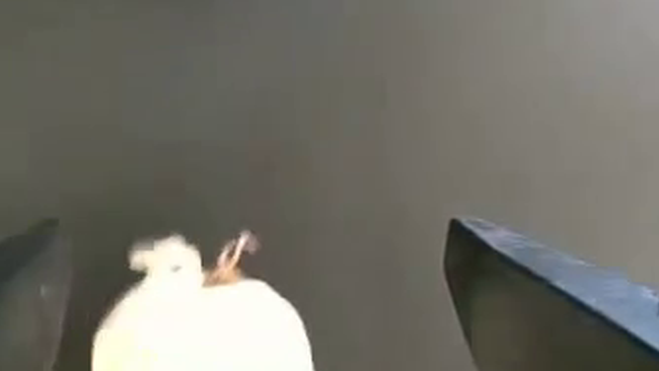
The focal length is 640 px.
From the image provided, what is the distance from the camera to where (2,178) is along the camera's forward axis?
13.0 centimetres

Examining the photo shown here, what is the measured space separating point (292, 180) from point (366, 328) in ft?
0.129

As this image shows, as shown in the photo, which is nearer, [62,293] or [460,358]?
[62,293]

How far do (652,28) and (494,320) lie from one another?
14.1 centimetres

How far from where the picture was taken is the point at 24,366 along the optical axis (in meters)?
0.081

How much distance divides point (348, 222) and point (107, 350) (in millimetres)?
70

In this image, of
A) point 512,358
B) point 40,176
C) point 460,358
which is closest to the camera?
point 512,358

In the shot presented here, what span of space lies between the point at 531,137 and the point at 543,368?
0.341 feet

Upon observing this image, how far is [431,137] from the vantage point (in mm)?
171

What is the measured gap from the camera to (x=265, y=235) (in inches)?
5.97

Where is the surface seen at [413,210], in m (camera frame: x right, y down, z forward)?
(0.020, 0.006, 0.167)

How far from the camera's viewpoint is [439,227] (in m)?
0.169

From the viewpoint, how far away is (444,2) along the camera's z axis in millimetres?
177

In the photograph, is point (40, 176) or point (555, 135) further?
point (555, 135)

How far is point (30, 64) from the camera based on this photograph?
5.31 inches

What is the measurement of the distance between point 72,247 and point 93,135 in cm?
2.6

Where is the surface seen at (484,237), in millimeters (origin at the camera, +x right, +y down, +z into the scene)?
(22, 8, 102)

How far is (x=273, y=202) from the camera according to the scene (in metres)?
0.153

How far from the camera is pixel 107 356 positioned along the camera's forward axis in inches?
4.22

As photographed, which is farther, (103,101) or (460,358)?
(460,358)

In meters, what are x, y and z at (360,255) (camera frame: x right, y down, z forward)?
(0.007, 0.017, 0.160)

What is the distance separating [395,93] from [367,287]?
4.9 cm

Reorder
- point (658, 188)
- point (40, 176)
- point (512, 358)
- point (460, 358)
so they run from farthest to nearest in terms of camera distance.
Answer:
point (658, 188) → point (460, 358) → point (40, 176) → point (512, 358)
